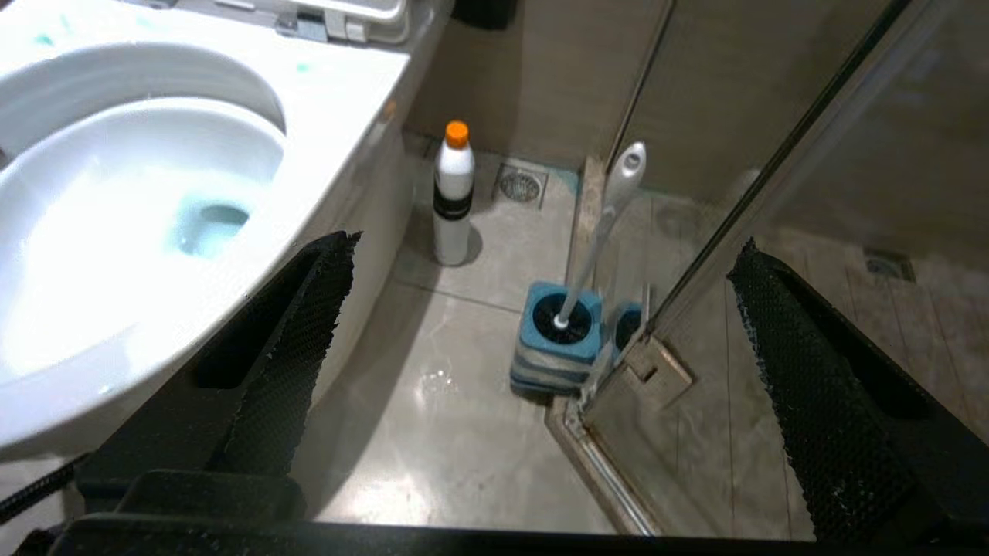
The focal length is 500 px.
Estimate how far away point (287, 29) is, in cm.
52.2
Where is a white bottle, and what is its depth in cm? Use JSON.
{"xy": [454, 159], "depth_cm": 70.2}
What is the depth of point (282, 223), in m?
0.404
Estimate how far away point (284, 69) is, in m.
0.501
